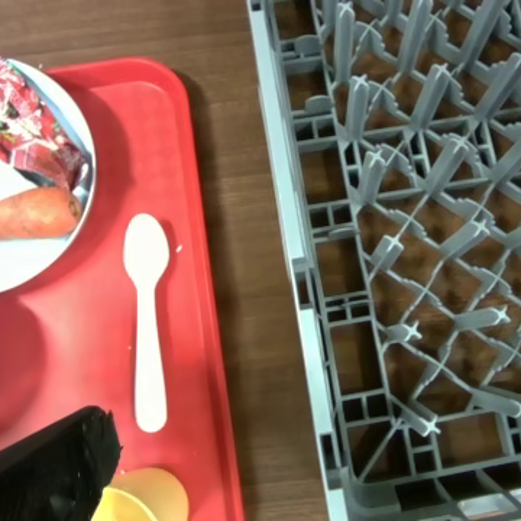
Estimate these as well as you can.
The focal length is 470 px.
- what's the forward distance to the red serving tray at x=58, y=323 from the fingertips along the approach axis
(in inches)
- 9.0 inches.
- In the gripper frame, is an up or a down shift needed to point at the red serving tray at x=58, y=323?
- Down.
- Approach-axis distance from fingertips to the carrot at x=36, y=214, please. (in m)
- 0.237 metres.
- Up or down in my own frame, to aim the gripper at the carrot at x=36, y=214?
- Down.
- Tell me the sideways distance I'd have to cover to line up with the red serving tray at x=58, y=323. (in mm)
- Left by 209 millimetres.
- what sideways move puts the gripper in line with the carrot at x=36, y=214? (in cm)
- Left by 20.9 centimetres.
